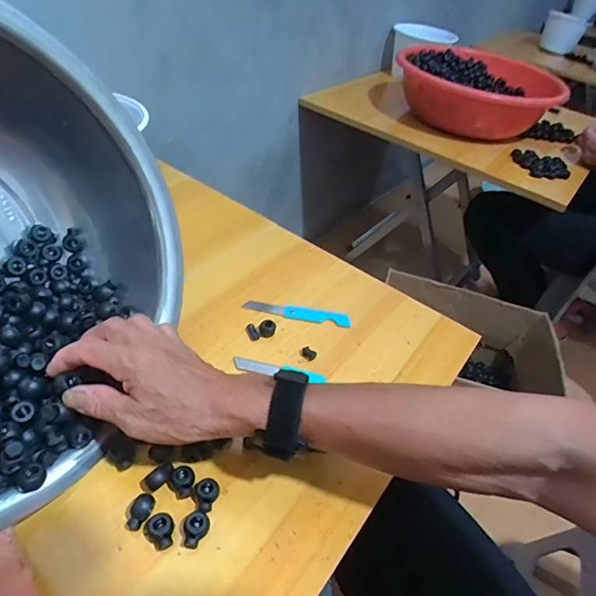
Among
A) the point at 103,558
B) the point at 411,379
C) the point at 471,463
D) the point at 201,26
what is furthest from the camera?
the point at 201,26

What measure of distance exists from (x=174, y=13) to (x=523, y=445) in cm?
71.9

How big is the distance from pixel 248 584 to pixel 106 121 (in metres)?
0.357

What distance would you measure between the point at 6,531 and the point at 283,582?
182 mm

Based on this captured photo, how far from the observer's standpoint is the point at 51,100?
33.5cm

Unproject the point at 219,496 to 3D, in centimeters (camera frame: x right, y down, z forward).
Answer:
(-5.9, 14.9, 32.6)

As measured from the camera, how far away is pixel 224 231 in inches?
24.77

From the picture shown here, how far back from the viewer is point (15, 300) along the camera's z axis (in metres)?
0.349

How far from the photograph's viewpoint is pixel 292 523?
32.0 centimetres

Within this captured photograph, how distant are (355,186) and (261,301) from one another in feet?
3.499

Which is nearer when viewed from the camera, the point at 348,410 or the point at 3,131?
the point at 348,410

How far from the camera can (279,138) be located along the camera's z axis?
1.010 meters

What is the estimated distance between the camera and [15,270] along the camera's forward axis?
0.371 metres

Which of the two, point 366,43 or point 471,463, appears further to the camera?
point 366,43

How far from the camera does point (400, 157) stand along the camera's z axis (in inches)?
53.18

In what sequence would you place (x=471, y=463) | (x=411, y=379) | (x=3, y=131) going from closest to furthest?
(x=471, y=463), (x=3, y=131), (x=411, y=379)

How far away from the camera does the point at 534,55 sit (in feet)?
5.838

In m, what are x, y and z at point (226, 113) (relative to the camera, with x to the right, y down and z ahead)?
(-0.138, -0.354, 0.835)

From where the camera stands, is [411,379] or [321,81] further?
[321,81]

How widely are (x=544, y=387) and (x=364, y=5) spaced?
970 millimetres

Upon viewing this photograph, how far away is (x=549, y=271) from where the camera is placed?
0.931 meters

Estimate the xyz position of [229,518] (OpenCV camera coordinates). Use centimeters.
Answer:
(-5.0, 16.0, 31.7)

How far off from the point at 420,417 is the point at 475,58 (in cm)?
104.8
